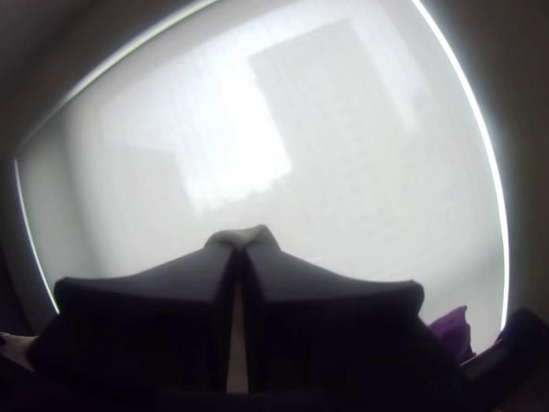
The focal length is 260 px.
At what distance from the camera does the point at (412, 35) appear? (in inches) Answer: 21.8
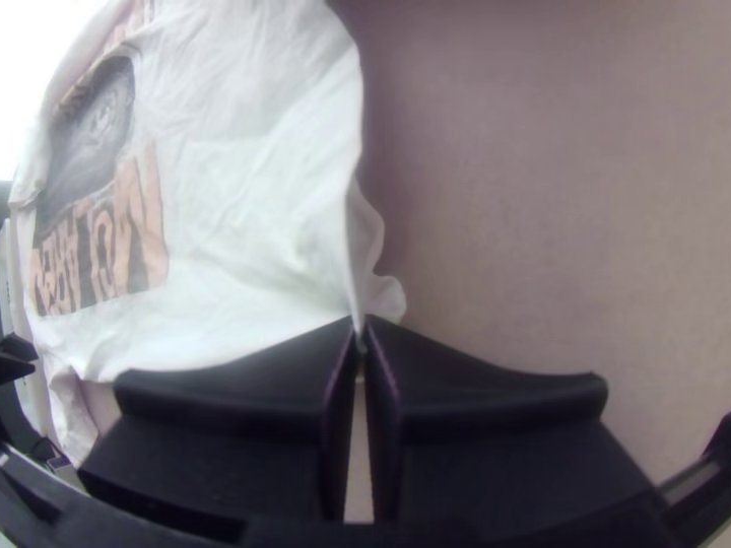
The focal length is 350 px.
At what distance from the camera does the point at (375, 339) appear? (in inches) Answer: 3.1
